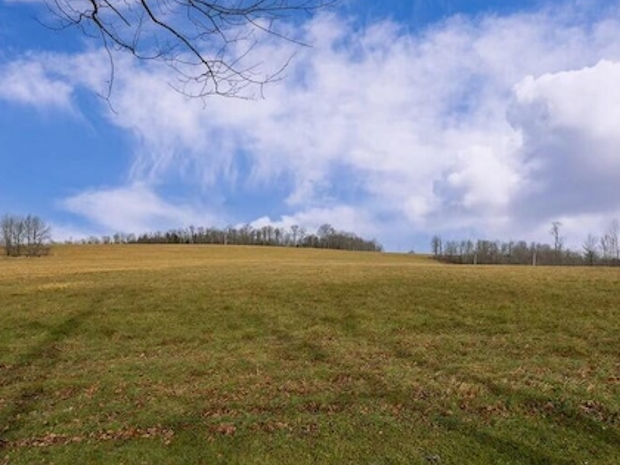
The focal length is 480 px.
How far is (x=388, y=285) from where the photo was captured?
25.6m

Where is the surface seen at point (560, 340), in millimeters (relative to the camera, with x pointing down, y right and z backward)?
(3160, 7266, -13570)

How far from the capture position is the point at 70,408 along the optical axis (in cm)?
826

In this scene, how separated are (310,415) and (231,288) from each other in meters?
18.0

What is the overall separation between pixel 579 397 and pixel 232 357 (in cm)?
776

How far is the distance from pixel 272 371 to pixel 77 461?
4967mm

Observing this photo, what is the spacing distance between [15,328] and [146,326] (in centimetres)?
458

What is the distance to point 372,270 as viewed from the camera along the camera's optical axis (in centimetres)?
3489

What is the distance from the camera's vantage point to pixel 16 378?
10587mm

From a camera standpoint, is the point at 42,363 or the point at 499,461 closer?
the point at 499,461

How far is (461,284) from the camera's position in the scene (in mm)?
25452

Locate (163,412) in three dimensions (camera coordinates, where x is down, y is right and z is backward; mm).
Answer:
(3048, -2470, -7867)

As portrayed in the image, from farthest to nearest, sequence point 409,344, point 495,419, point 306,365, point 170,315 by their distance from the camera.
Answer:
point 170,315
point 409,344
point 306,365
point 495,419

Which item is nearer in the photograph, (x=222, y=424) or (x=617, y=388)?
(x=222, y=424)

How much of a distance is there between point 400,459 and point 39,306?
19.7 meters

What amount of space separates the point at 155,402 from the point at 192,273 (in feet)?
85.0

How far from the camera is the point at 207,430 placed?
7020 millimetres

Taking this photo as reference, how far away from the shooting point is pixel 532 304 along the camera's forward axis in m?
19.3

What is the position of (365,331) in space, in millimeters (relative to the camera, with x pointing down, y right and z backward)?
(3309, 1833, -15555)

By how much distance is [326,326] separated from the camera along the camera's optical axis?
16.3 meters

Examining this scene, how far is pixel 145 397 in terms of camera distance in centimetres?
875

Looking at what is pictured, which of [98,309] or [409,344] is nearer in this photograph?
[409,344]

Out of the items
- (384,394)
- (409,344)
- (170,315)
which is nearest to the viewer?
(384,394)
